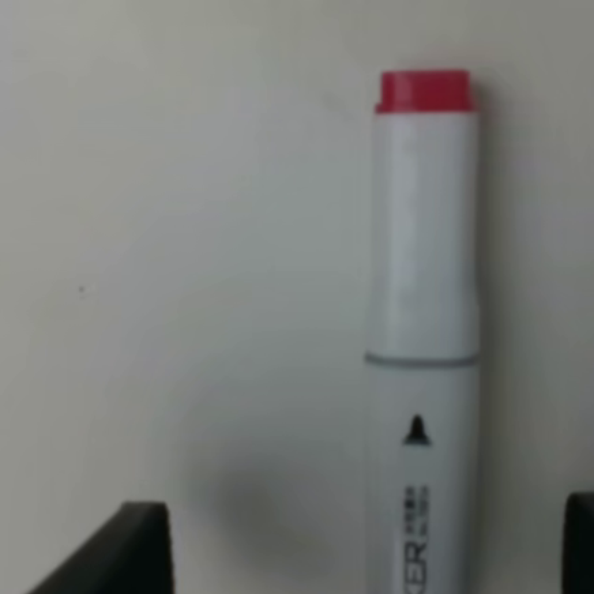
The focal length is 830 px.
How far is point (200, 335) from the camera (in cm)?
13.4
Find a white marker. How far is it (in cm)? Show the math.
Position in the image: (423, 354)
Opposite edges: (368, 362), (477, 362)
Apparent span = 477 - 368 = 109 px
Physical span ≈ 1.5 cm
Distance = focal length · physical span / apparent span = 830 · 1.5 / 109 = 11.4 cm
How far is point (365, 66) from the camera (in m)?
0.120
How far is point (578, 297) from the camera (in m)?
0.124
